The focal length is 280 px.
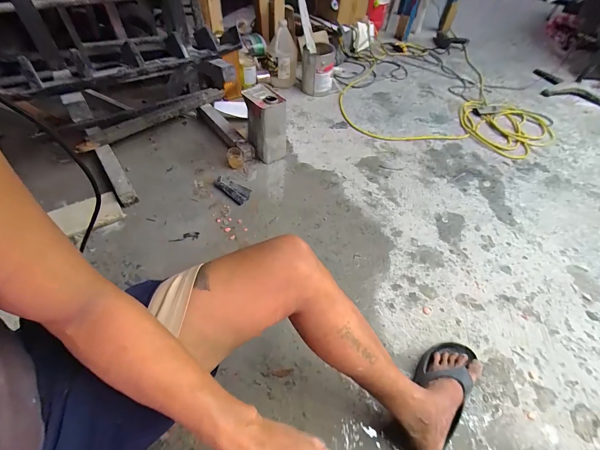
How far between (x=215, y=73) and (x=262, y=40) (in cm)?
77.7

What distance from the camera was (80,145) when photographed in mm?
1022

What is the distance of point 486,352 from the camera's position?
71.9cm

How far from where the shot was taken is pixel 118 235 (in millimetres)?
864

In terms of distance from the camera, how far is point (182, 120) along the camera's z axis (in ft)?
4.153

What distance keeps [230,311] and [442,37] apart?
2.671m

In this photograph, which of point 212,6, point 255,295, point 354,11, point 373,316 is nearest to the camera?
point 255,295

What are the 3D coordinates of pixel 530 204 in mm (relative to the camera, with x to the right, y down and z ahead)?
(877, -79, 1081)

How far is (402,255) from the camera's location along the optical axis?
34.98 inches

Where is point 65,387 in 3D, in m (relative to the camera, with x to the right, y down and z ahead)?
(-0.275, 0.190, 0.333)

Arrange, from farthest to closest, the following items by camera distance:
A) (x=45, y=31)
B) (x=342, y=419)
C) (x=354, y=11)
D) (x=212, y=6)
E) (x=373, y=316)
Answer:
(x=354, y=11) > (x=212, y=6) > (x=45, y=31) > (x=373, y=316) > (x=342, y=419)

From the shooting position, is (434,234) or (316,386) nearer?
(316,386)

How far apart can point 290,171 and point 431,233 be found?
54.6 cm

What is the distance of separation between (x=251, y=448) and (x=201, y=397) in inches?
2.97

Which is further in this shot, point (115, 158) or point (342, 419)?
point (115, 158)

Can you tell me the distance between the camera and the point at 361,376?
49.5 centimetres

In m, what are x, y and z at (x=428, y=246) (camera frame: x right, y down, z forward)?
(0.416, 0.070, 0.921)

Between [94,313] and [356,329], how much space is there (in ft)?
1.224

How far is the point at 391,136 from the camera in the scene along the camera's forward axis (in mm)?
1317

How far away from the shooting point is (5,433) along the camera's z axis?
0.260 metres

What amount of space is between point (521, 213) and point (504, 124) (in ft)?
2.034

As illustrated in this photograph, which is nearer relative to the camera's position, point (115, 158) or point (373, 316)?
point (373, 316)

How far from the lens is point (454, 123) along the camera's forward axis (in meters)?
1.404
